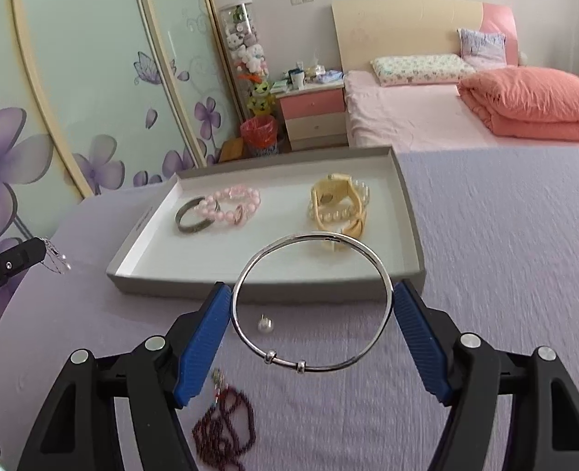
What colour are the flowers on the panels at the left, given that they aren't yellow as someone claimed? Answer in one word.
Purple
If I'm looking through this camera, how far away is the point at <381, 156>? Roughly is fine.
Approximately 34 centimeters.
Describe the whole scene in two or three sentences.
A gripper with dark blue-grey fingers holds a thin silver ring over a greyish-purple surface. Behind it is a white tray with dark sides containing bracelets and gold-coloured rings, and a dark red stringy item lies in front. In the background there is a bed with pink bedding, a small cabinet and panels decorated with purple flowers.
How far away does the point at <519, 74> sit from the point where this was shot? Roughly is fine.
Approximately 78 centimeters.
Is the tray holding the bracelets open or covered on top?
The tray is open on top.
